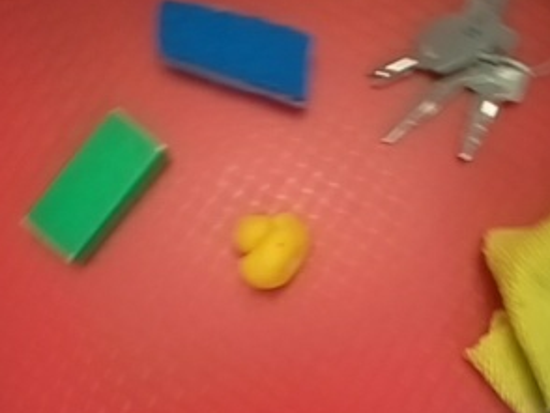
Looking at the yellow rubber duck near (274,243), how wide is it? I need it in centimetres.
2.6 cm
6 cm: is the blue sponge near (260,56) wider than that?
no
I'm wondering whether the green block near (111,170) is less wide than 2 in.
yes
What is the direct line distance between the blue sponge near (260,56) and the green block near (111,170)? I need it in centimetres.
7.7 cm
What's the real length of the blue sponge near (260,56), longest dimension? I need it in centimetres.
6.6 cm
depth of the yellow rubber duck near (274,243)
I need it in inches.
9.3 in
